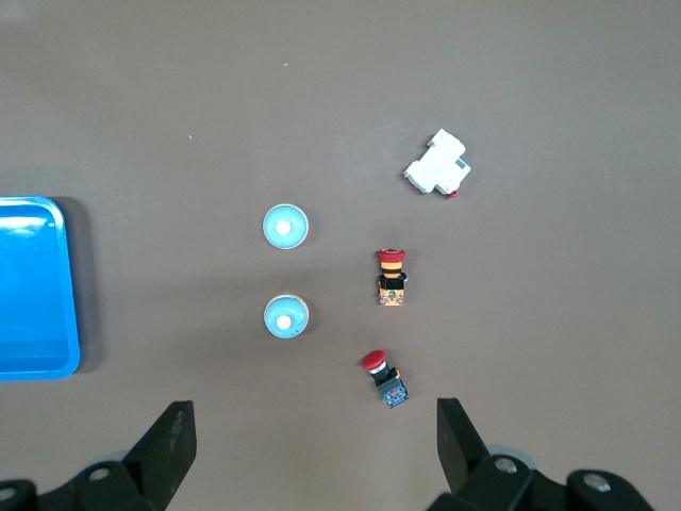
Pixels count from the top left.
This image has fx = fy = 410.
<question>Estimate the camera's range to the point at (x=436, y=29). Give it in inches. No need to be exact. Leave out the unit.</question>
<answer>22</answer>
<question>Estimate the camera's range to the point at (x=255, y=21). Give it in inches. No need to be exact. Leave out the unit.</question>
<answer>22</answer>
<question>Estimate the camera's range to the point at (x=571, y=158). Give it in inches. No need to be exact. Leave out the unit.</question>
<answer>22</answer>
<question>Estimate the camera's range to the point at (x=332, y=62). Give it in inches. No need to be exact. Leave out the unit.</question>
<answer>22</answer>
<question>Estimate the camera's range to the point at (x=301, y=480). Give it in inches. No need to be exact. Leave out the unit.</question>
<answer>25</answer>
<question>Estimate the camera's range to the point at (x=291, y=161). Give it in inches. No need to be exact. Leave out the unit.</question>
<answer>23</answer>
